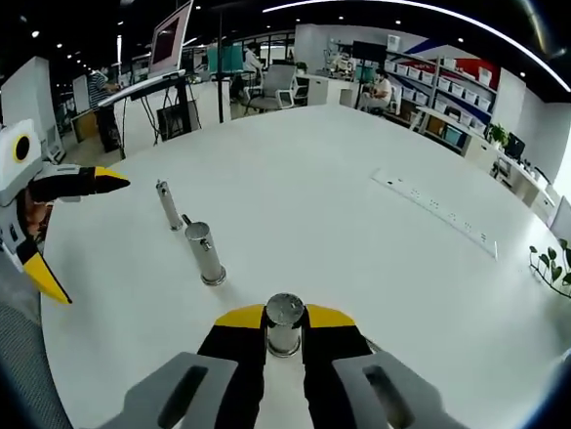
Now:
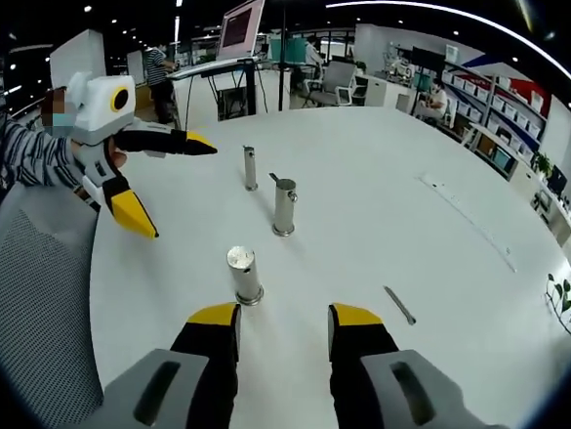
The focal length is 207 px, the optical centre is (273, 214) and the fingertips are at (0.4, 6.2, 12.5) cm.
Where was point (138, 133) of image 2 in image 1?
[48, 180]
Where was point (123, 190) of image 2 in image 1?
[31, 254]
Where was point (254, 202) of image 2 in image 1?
[180, 245]
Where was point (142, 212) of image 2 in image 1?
[50, 279]
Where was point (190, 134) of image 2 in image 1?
[99, 170]
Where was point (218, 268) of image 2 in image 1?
[157, 322]
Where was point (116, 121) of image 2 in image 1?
[23, 173]
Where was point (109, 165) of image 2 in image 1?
[21, 226]
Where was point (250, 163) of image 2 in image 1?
[166, 201]
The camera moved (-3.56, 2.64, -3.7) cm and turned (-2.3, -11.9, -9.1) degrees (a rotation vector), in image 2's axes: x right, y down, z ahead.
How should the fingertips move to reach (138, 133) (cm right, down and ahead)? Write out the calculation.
Same point in image 1: (48, 180)
Lens distortion: too large to triangulate
Estimated depth ≈ 18.8 cm
Right of the camera ≈ -15.7 cm
Down from the camera ≈ -9.4 cm
From the fingertips = (right, down, depth) − fingertips = (-15.7, -9.4, 18.8) − (0.4, 6.2, 12.5) = (-16.1, -15.6, 6.3) cm
Between the fingers? no
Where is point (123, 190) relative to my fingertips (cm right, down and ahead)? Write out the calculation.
Same point in image 1: (31, 254)
Lens distortion: too large to triangulate
Estimated depth ≈ 13.7 cm
Right of the camera ≈ -12.4 cm
Down from the camera ≈ -2.0 cm
From the fingertips = (right, down, depth) − fingertips = (-12.4, -2.0, 13.7) − (0.4, 6.2, 12.5) = (-12.8, -8.2, 1.2) cm
Between the fingers? no
